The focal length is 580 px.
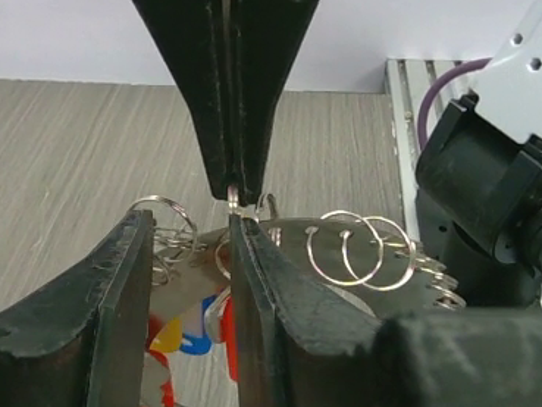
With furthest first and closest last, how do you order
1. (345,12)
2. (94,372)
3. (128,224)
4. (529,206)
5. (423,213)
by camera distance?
(345,12), (423,213), (529,206), (128,224), (94,372)

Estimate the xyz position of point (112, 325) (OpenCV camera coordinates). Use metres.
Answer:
(-0.023, 0.017, 0.081)

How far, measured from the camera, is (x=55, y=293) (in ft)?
0.288

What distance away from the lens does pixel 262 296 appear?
9.1 cm

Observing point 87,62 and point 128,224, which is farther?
point 87,62

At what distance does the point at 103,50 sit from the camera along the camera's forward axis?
667mm

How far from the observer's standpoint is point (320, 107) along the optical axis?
1.944 feet

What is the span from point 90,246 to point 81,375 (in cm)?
41.6

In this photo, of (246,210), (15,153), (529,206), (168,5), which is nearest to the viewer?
(168,5)

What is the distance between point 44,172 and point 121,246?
0.447m

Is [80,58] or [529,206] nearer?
[529,206]

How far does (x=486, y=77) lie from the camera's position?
0.317 meters

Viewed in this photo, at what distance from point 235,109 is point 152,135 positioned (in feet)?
1.440

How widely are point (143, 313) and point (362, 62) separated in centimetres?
58.3

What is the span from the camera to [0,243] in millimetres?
457

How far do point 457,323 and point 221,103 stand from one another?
10.5cm

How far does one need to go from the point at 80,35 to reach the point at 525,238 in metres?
0.538

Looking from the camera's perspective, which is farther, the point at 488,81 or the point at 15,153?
the point at 15,153

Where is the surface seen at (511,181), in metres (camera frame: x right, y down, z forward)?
(0.120, -0.012, 0.307)

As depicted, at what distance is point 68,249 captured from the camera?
453 millimetres

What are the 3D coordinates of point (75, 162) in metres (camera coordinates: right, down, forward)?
(-0.186, -0.039, 0.530)

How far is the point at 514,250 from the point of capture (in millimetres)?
330

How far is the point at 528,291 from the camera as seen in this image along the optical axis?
1.264 feet
